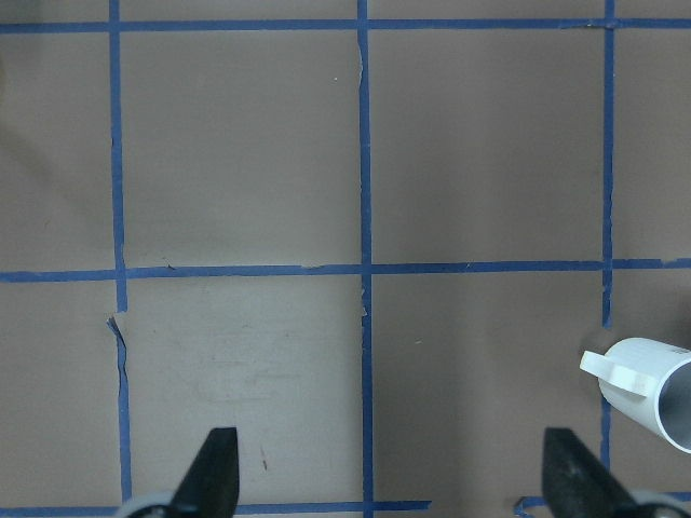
Please estimate how far the cup @ (644, 375) lies ahead of the gripper tips along its pointing axis.
=> 0.249 m
Relative to my fingertips, how far to the side is the cup @ (644, 375)?
=> 0.234 m right
